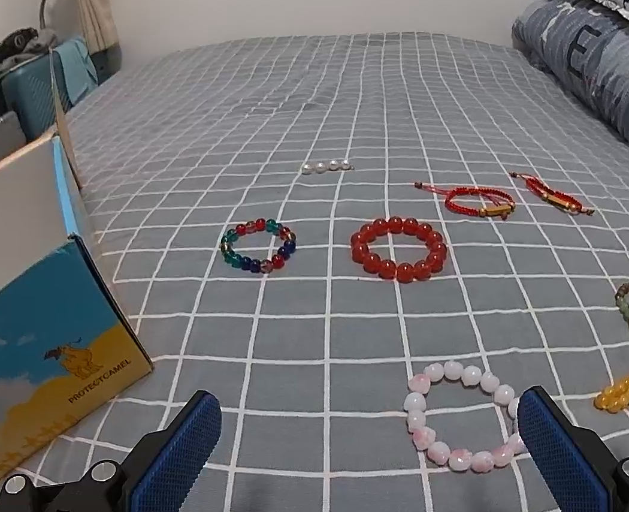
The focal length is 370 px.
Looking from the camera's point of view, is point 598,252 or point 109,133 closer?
point 598,252

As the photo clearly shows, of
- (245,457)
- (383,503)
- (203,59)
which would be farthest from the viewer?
(203,59)

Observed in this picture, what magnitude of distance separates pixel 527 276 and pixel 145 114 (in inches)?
33.01

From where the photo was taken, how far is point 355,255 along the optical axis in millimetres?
287

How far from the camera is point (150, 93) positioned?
2.923 ft

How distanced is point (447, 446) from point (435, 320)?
0.10 meters

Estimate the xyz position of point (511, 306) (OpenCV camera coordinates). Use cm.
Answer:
(14.3, 3.5, 24.0)

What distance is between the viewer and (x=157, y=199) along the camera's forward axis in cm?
40.2

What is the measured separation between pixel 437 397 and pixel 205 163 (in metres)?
0.41

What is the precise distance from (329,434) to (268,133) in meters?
0.47

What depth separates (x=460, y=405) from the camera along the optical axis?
0.606 ft

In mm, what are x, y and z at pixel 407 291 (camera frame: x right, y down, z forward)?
(67, 25, 260)

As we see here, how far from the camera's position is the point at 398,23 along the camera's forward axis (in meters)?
1.02

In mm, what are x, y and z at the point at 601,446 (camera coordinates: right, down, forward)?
(67, 44, 59)

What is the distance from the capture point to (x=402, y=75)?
2.657ft

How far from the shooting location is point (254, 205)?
14.48 inches

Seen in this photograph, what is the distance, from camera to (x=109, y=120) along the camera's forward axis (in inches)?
30.73

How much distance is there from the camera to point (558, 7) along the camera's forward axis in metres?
0.71

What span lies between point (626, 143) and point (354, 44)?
0.80m

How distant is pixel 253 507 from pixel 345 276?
0.577 feet

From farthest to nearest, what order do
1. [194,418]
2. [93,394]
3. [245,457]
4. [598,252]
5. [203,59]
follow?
[203,59]
[598,252]
[93,394]
[245,457]
[194,418]

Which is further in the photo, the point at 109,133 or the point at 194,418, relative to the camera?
the point at 109,133

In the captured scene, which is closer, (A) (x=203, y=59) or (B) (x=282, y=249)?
(B) (x=282, y=249)
